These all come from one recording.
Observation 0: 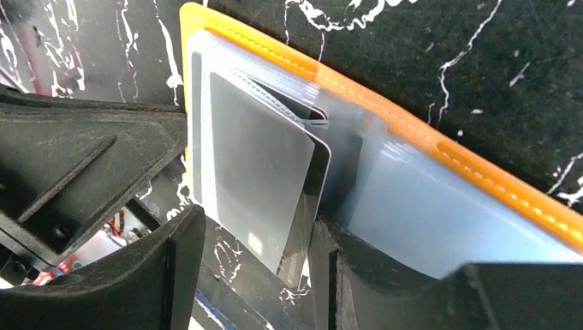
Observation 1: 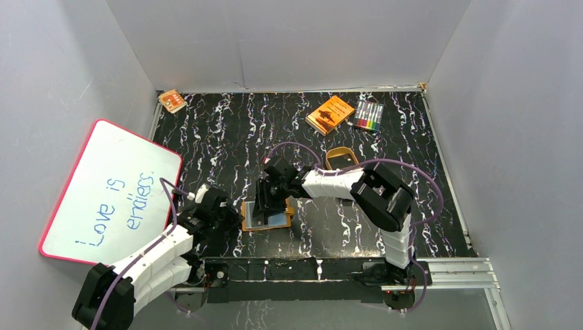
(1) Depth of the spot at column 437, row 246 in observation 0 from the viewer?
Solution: ~111 mm.
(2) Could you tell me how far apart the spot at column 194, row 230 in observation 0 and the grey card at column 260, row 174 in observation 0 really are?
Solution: ~30 mm.
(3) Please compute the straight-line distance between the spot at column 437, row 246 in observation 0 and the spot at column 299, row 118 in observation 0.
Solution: ~56 mm.
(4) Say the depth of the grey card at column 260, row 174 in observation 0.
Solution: ~135 mm.
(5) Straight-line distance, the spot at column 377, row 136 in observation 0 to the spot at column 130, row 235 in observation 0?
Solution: ~284 mm.
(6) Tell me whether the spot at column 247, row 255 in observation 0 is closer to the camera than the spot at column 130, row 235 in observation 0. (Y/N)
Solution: Y.
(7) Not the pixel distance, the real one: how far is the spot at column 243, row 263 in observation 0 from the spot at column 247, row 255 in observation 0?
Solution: ~12 mm.
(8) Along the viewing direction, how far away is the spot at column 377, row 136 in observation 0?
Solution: ~109 mm.
